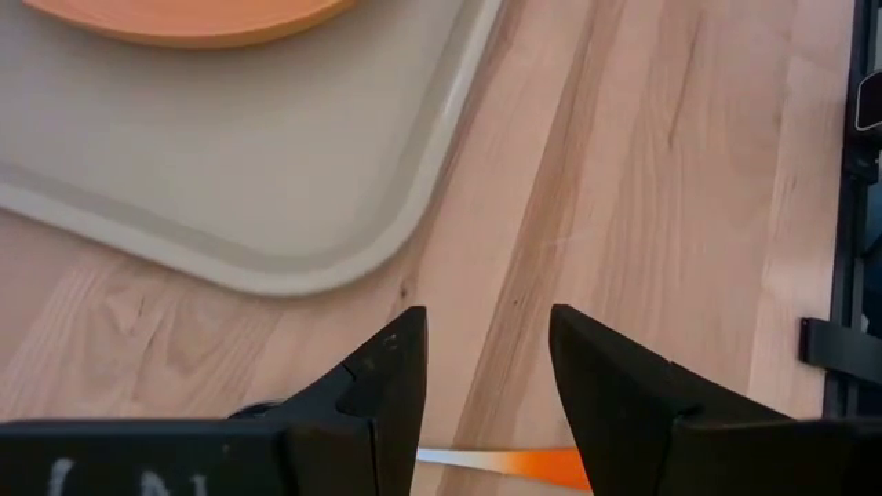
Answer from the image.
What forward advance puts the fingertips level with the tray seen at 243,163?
~125 millimetres

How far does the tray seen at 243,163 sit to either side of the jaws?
110 millimetres to the left

